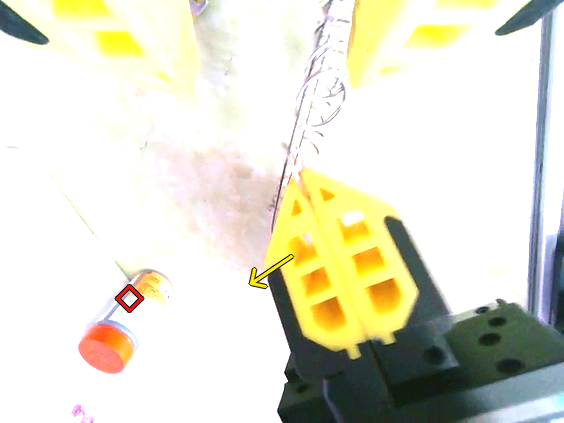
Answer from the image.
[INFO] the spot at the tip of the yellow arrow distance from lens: 16 inches.
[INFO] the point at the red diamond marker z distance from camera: 15 inches.
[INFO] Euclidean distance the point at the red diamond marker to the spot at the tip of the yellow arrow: 5 inches.
